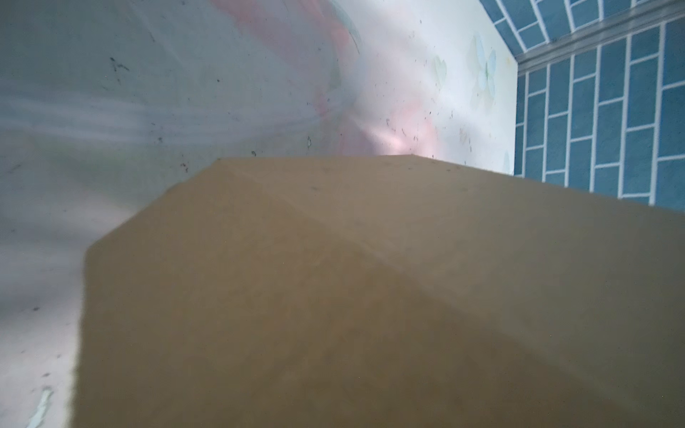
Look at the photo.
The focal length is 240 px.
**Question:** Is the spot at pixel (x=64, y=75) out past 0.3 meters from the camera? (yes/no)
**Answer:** No

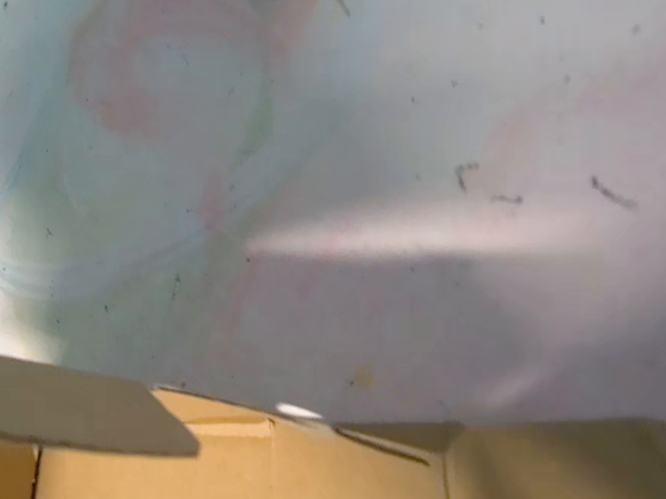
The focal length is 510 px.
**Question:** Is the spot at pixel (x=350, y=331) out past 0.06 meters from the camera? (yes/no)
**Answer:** Yes

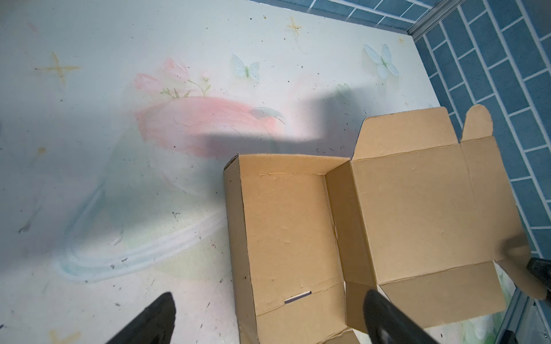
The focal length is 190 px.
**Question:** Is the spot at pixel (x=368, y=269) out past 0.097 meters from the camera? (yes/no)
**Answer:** Yes

